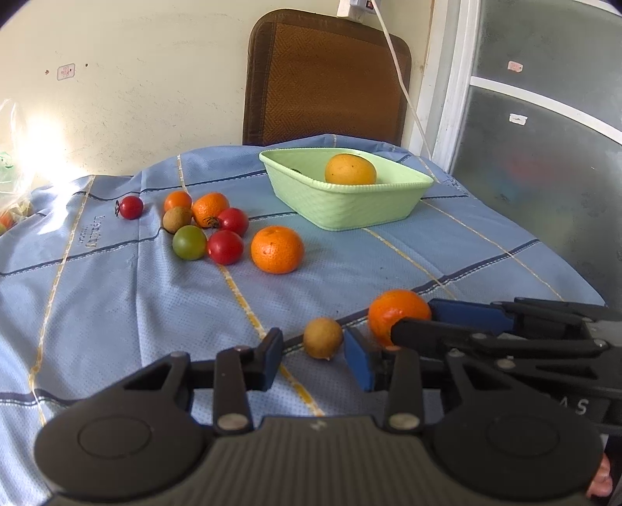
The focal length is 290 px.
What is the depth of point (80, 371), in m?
0.12
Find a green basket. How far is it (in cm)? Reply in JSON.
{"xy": [350, 210], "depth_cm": 26.9}
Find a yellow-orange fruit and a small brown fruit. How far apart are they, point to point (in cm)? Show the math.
Yellow-orange fruit: pixel (350, 169), depth: about 31.8 cm
Small brown fruit: pixel (322, 338), depth: about 15.0 cm
Offset across the image: about 15.4 cm
Depth offset = 31.8 - 15.0 = 16.8 cm
Total distance = sqrt(offset across the image^2 + depth offset^2) = sqrt(15.4^2 + 16.8^2) = 22.8 cm
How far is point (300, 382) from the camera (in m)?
0.14
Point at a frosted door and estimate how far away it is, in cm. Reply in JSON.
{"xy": [544, 155], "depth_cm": 39.8}
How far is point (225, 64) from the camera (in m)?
0.38
